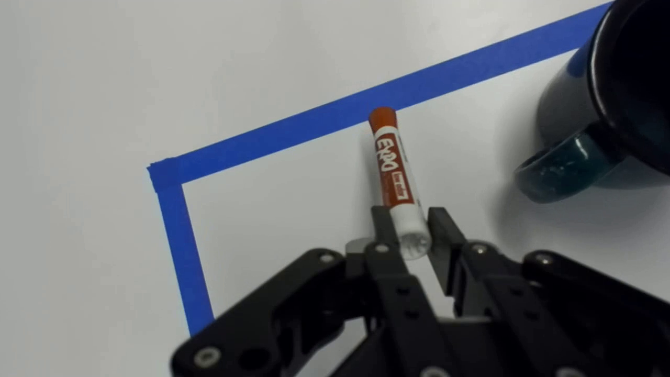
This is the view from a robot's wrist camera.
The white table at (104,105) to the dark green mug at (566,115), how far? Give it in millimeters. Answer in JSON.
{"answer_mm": 364}
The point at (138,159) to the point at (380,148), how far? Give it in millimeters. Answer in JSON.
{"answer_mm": 229}
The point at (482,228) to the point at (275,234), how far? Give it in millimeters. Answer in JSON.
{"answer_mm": 155}
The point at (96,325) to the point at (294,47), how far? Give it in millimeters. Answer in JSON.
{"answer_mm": 290}
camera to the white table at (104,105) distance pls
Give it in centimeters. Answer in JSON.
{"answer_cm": 34.6}
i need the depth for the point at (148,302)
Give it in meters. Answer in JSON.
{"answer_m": 0.321}
